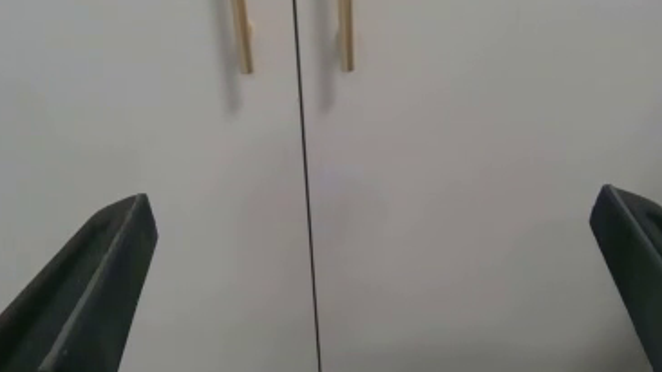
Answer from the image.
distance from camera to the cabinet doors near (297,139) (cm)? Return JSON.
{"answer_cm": 55.8}
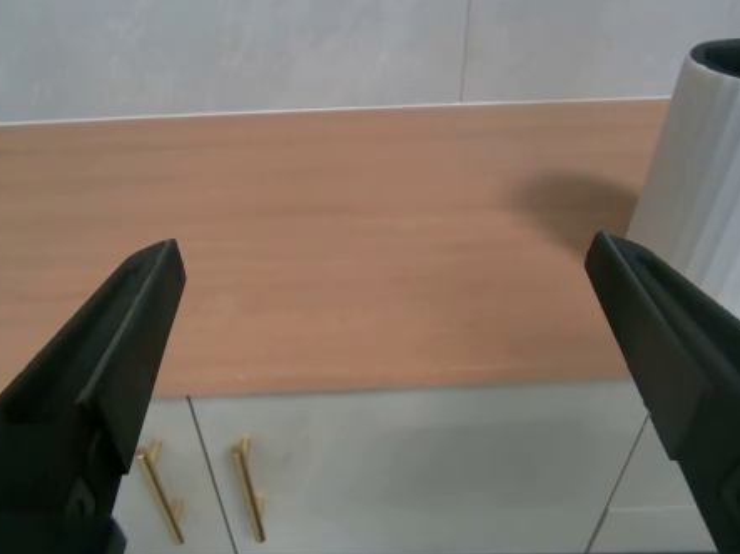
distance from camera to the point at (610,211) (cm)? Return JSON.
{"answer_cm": 62.5}
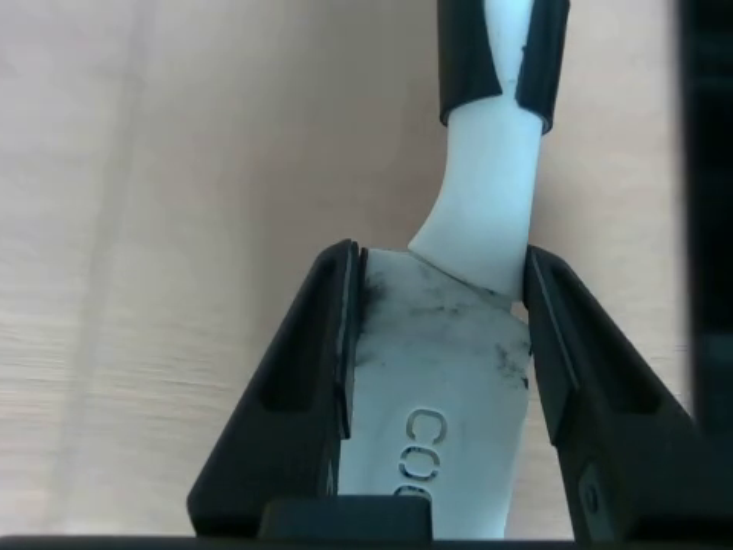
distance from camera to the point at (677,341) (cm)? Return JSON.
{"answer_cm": 18.4}
